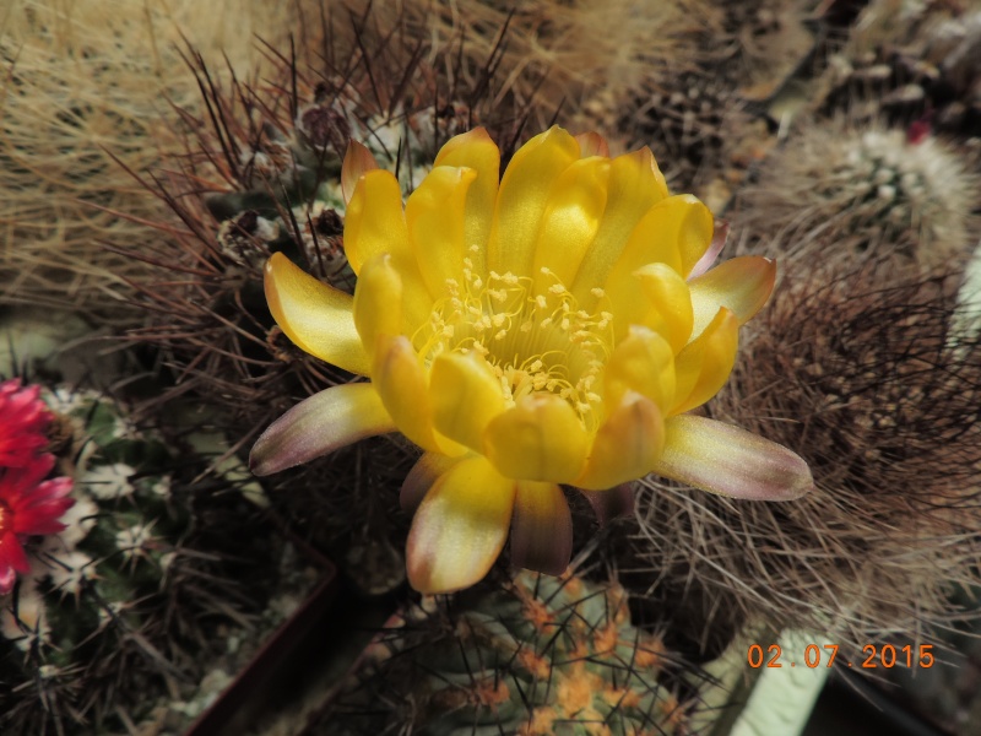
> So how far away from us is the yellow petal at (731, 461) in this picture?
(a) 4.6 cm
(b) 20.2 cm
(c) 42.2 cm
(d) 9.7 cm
d
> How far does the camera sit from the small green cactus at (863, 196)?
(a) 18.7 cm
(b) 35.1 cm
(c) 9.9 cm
a
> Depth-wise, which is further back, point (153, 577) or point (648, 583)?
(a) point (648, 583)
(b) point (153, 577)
a
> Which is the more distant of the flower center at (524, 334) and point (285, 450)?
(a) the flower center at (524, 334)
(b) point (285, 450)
a
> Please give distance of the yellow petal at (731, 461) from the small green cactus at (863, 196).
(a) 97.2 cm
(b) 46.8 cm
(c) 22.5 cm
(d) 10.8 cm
d
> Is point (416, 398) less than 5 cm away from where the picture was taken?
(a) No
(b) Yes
a
